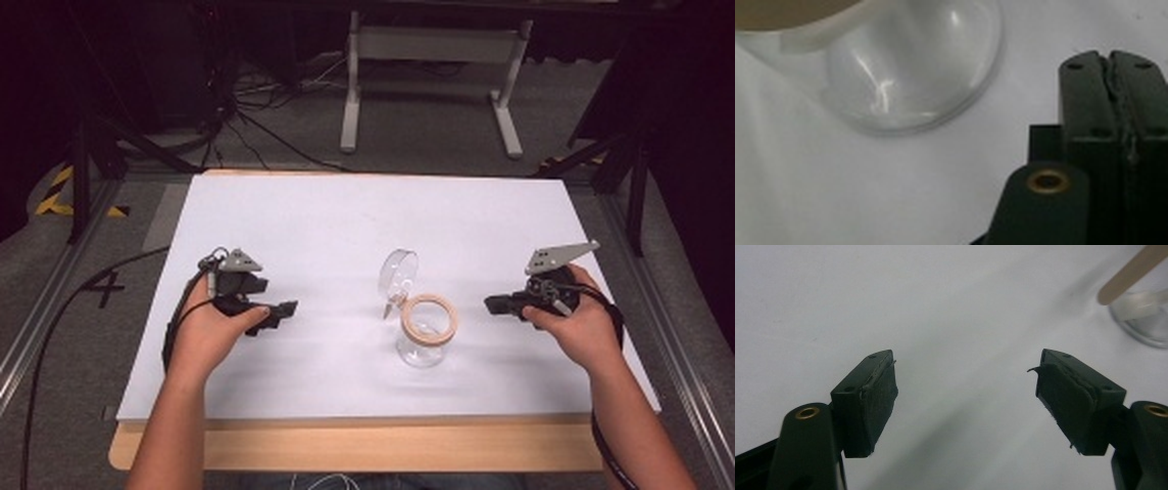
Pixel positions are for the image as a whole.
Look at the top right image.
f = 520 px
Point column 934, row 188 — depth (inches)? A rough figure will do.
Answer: 7 in
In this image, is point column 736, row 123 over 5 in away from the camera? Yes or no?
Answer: yes
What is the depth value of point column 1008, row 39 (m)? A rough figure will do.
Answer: 0.20 m
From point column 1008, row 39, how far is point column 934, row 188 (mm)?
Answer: 62 mm
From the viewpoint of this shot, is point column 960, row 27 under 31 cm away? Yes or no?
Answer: yes
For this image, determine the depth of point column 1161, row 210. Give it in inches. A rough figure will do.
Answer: 3 in
